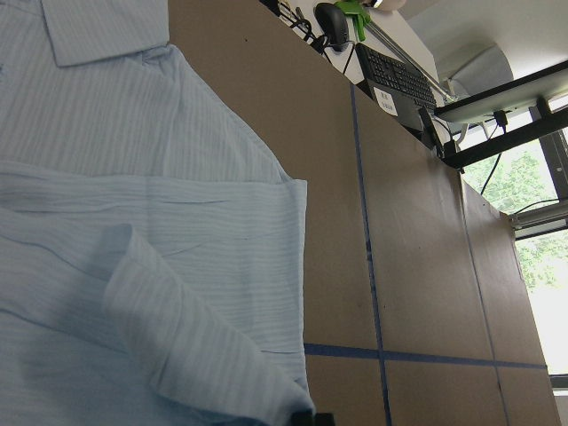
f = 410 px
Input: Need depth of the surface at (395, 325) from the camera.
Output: 51.3 cm
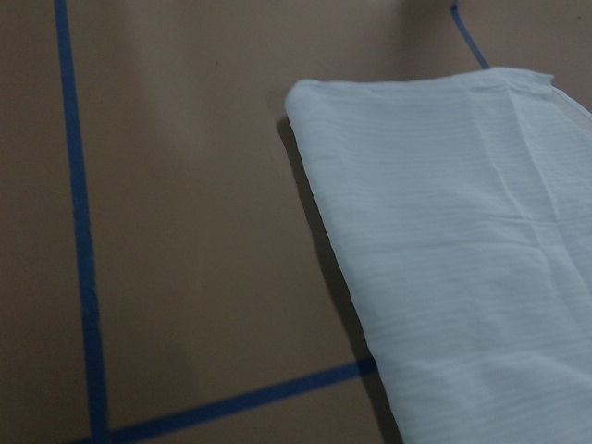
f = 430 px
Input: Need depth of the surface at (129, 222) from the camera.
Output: 29.7 cm
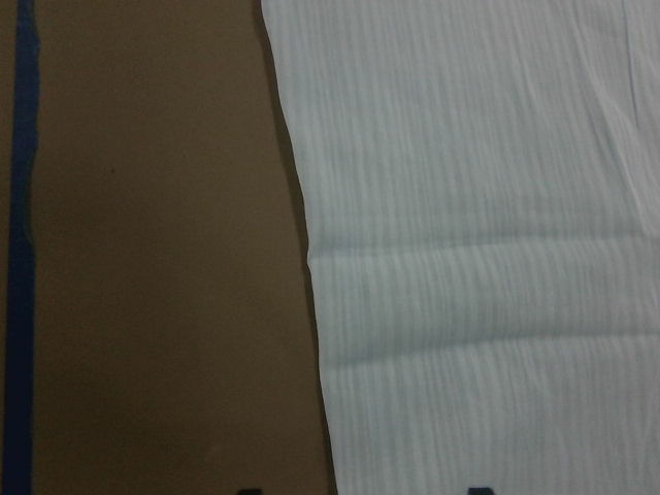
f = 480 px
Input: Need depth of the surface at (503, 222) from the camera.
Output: 20.5 cm
